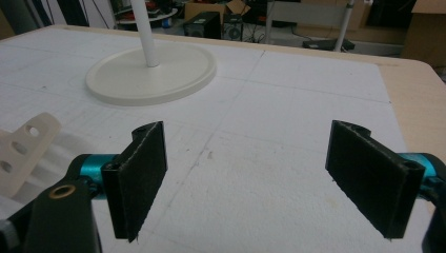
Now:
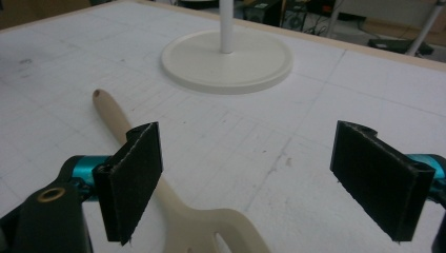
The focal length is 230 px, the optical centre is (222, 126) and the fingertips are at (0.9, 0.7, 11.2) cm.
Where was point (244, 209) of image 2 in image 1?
[167, 205]
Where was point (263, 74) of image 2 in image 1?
[187, 81]
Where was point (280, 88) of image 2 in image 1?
[204, 91]
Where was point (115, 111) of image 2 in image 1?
[32, 137]
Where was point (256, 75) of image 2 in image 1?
[180, 83]
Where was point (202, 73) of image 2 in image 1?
[127, 88]
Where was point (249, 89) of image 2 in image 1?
[174, 96]
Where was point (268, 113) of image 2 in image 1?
[193, 115]
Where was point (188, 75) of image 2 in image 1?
[113, 92]
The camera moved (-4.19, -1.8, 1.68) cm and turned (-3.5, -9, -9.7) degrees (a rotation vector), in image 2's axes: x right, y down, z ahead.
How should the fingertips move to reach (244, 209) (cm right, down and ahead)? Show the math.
Match in image 1: (167, 205)
Lens distortion: small
Corrected for the turn = (167, 205) rotated by (3.5, 9, 9.7) degrees = (194, 181)
Shift in x = 194 − 244 = -50 px
Pixels from centre = 194 − 222 = -28 px
Depth = (focal length × move right − pixels from centre × move ahead) ÷ shift = (230 × (-4.19) − (-28) × 1.68) ÷ (-50) = (-963.7 − (-47.04)) ÷ (-50) = -916.66 ÷ (-50) = 18.3 cm
Right of the camera = (x − centre x) × depth ÷ focal length = (244 − 222) × 18.3 ÷ 230 = 1.8 cm
Down from the camera = (y − centre y) × depth ÷ focal length = (209 − 126) × 18.3 ÷ 230 = 6.6 cm
Offset = (right, down, depth) − fingertips = (1.8, 6.6, 18.3) − (0.9, 0.7, 11.2) = (0.9, 5.9, 7.1) cm
Between the fingers? no
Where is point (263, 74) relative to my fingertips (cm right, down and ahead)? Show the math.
Match in image 1: (187, 81)
Lens distortion: small
Corrected for the turn = (187, 81) rotated by (3.5, 9, 9.7) degrees = (232, 64)
Shift in x = 232 − 263 = -31 px
Pixels from centre = 232 − 222 = 10 px
Depth = (focal length × move right − pixels from centre × move ahead) ÷ shift = (230 × (-4.19) − 10 × 1.68) ÷ (-31) = (-963.7 − 16.8) ÷ (-31) = -980.5 ÷ (-31) = 31.6 cm
Right of the camera = (x − centre x) × depth ÷ focal length = (263 − 222) × 31.6 ÷ 230 = 5.6 cm
Down from the camera = (y − centre y) × depth ÷ focal length = (74 − 126) × 31.6 ÷ 230 = -7.1 cm
Offset = (right, down, depth) − fingertips = (5.6, -7.1, 31.6) − (0.9, 0.7, 11.2) = (4.7, -7.8, 20.4) cm
Between the fingers? no
